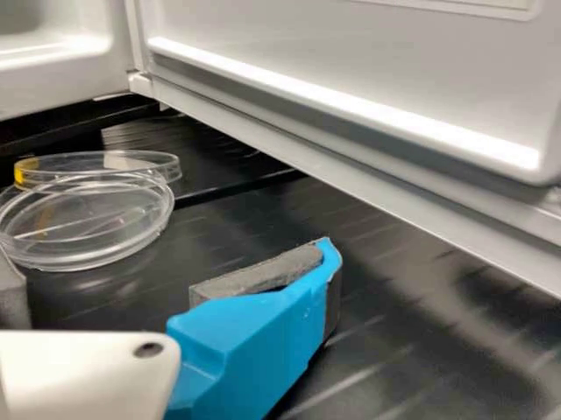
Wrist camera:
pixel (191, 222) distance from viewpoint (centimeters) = 24
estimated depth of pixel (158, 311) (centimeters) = 18
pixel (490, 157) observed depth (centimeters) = 13
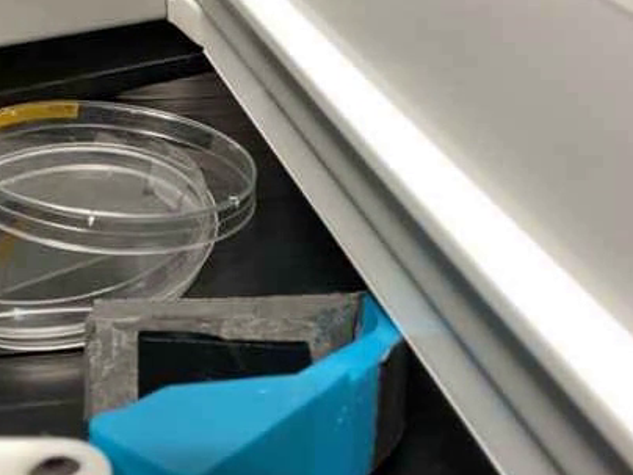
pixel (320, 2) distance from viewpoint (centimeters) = 17
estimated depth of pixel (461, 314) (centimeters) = 13
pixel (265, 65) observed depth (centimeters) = 20
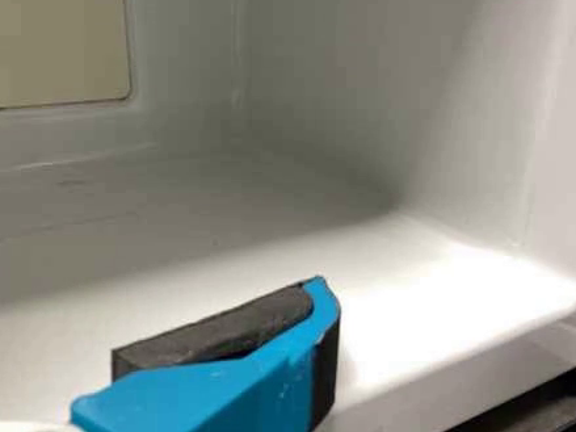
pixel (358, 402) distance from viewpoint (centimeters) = 19
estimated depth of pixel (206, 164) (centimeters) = 39
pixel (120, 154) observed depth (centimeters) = 40
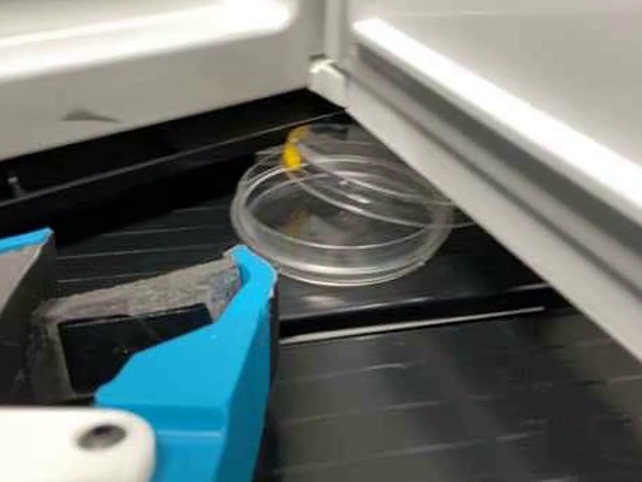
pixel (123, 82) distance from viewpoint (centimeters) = 27
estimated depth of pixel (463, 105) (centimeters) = 20
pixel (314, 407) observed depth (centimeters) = 21
